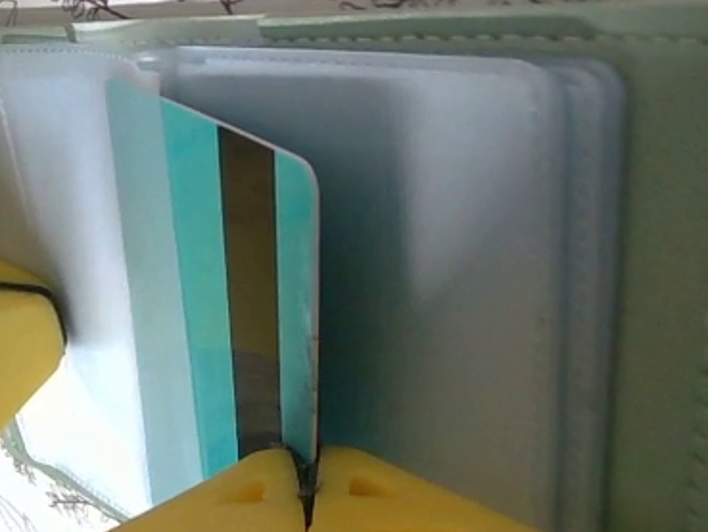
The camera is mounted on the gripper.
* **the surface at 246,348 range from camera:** 0.100 m
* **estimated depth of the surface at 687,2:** 0.067 m
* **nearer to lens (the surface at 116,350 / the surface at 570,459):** the surface at 570,459
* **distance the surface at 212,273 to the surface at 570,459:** 0.050 m
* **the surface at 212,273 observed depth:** 0.102 m
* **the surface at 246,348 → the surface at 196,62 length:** 0.039 m
